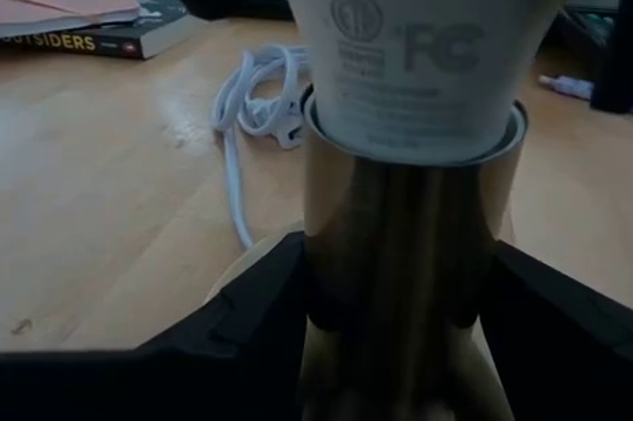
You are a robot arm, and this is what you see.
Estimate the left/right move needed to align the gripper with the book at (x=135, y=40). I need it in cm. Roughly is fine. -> left 16
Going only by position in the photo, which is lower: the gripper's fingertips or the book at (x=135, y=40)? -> the gripper's fingertips
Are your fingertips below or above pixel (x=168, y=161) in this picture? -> below
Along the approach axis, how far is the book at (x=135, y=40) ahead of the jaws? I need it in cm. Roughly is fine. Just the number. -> 22
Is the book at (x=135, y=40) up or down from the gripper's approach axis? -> up
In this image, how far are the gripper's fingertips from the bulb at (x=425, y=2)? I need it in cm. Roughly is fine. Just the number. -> 7
